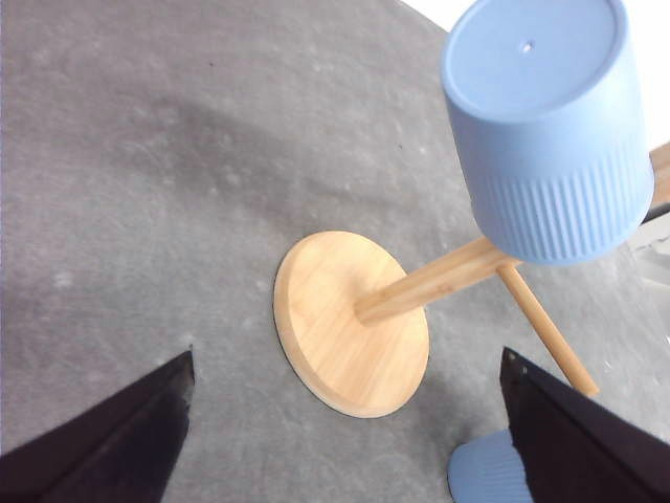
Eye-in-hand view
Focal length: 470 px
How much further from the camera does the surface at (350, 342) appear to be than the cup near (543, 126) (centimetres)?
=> 20.9 cm.
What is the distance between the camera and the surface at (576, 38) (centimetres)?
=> 15.5 cm.
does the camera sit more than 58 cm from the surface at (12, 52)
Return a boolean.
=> False
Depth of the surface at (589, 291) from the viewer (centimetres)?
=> 71.8 cm.
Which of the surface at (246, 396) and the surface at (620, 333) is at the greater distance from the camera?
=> The surface at (620, 333).
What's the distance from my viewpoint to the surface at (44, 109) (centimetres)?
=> 30.5 cm.
